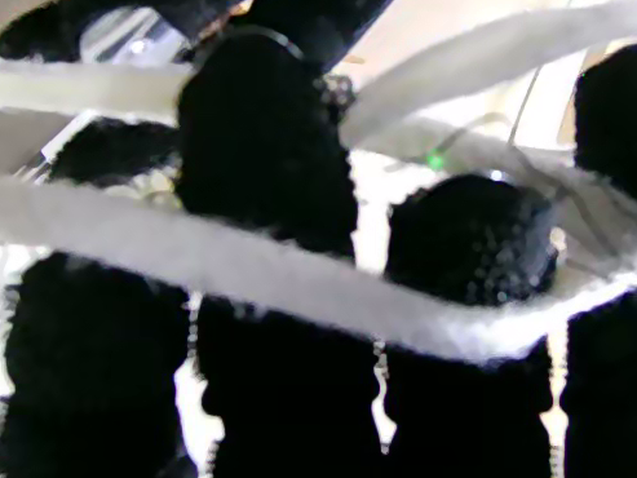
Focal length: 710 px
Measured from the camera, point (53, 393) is 0.091 m away.
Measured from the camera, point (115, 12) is 0.115 m away.
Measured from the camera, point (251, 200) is 0.083 m away.
